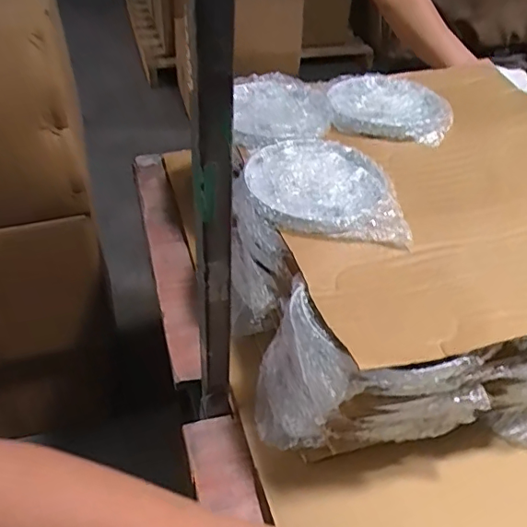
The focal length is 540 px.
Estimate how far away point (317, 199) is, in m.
0.510
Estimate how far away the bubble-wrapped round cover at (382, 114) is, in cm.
63.6
